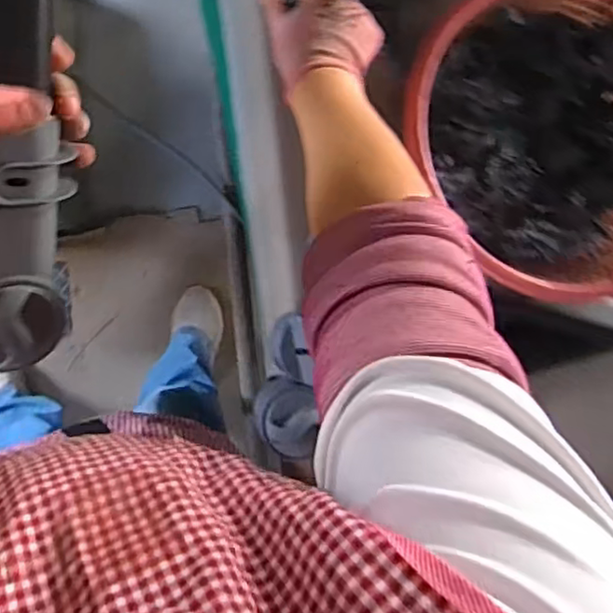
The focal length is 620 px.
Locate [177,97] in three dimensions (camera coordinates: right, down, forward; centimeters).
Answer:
(-28.3, -45.9, 125.6)

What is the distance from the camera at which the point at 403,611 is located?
0.729 ft

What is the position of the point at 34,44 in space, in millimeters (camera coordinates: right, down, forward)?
(-143, -137, 285)

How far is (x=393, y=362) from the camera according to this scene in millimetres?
305

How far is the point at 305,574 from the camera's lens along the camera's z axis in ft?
0.827

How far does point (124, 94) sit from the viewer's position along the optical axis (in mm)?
1231

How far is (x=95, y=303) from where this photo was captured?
4.287 feet

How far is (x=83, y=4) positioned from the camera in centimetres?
112.8

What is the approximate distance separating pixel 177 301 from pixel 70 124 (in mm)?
1095

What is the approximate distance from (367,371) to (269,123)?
382 millimetres

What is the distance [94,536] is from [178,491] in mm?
39

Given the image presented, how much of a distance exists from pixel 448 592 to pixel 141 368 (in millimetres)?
1203

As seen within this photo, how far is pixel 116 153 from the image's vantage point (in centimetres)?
128.9

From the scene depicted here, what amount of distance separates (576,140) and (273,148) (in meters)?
0.293

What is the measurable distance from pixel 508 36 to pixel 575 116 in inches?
4.02

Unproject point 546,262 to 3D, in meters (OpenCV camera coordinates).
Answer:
(0.231, -0.056, 0.666)

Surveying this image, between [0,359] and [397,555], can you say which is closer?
[397,555]

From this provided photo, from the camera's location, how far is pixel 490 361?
1.063ft

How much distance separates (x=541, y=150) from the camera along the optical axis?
0.643 m
